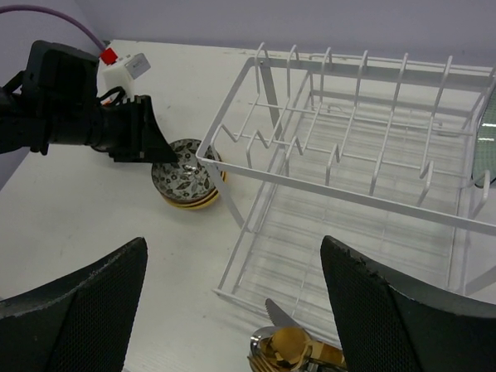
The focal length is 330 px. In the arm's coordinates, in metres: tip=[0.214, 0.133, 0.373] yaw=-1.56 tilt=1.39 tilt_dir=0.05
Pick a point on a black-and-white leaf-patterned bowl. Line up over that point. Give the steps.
Black-and-white leaf-patterned bowl: pixel (183, 181)
Going straight down, the gripper lands at: (286, 311)
Gap right in the image ≈ -0.164 m
Gap up in the image ≈ 0.230 m
Image right, in the arm's axes = (cos(yaw), sin(yaw)) = (cos(-1.56), sin(-1.56)) = (0.011, -1.000)
Image up, in the arm's axes = (-sin(yaw), cos(yaw)) = (1.000, 0.011)
Move = gap right * image right + gap up * image up = -0.164 * (0.011, -1.000) + 0.230 * (1.000, 0.011) = (0.228, 0.167) m
Goal = tip + move = (0.214, 0.133) + (0.228, 0.167) = (0.442, 0.300) m
Length of the move = sqrt(0.228^2 + 0.167^2) = 0.283 m
Lined up before moving (within 0.02 m)? 0.283 >= 0.02, so no
